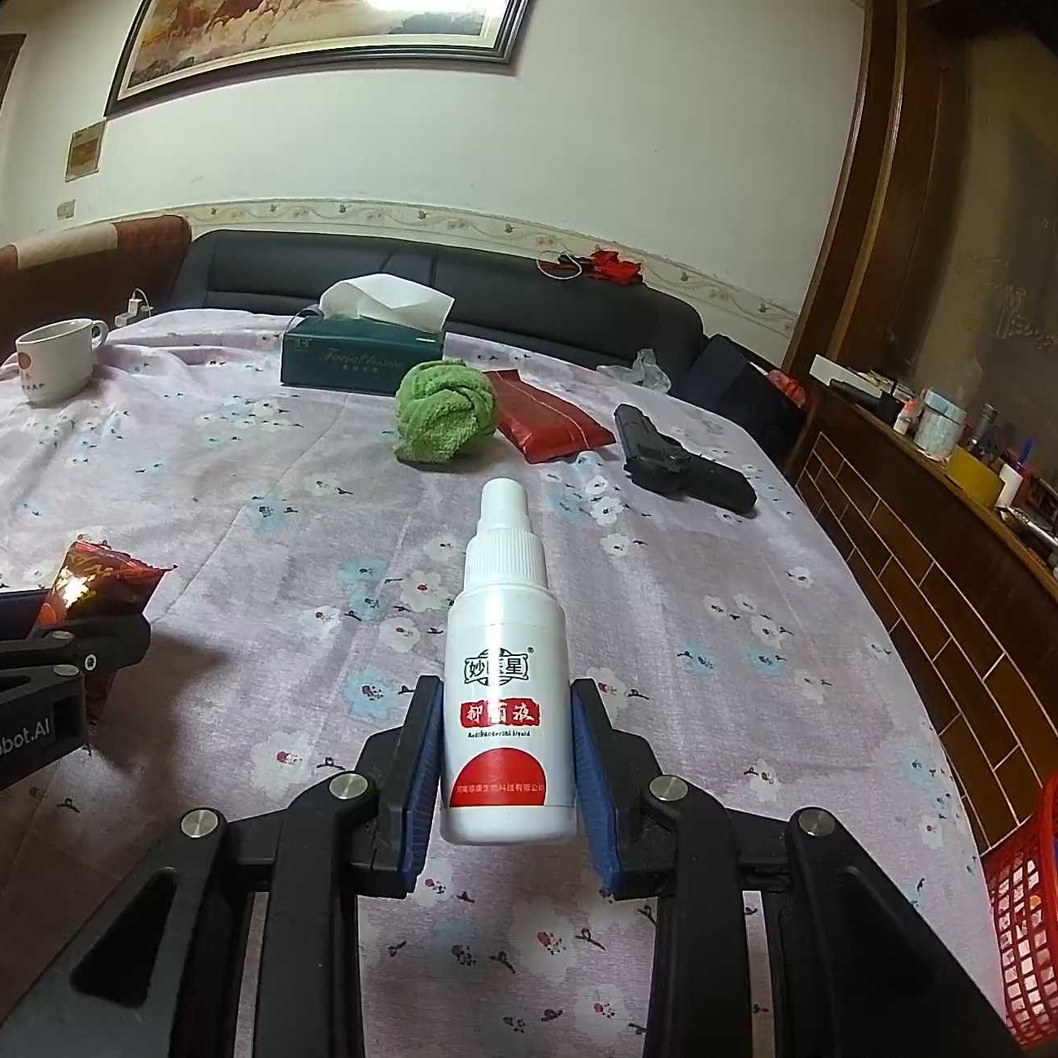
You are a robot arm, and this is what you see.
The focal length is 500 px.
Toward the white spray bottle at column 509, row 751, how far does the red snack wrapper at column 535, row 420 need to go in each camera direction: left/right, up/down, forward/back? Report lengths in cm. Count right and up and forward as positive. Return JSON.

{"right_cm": -2.6, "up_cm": -15.4, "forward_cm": -30.3}

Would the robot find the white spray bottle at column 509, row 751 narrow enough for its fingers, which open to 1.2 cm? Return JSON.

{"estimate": false}

